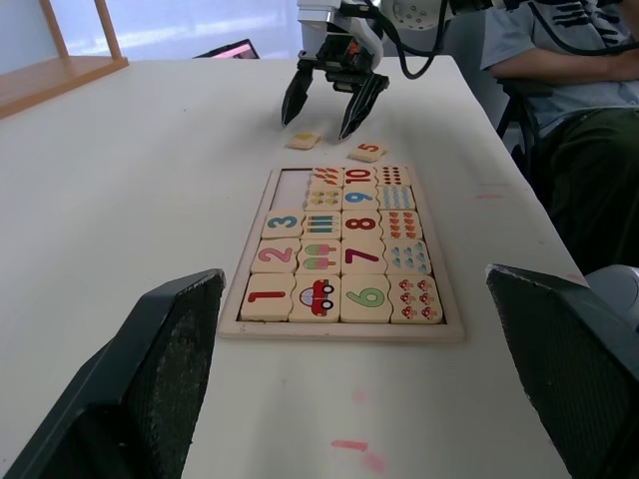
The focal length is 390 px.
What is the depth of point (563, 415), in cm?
7.2
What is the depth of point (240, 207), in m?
0.32
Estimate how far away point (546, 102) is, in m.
1.07
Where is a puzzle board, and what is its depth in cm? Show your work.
Pixel: (342, 259)
Edges: (244, 250), (440, 254)
Apparent span = sqrt((440 - 244)^2 + (254 - 250)^2) = 196 px
True span: about 12.9 cm
Distance from the camera = focal length * true span / apparent span = 390 * 12.9 / 196 = 25.7 cm
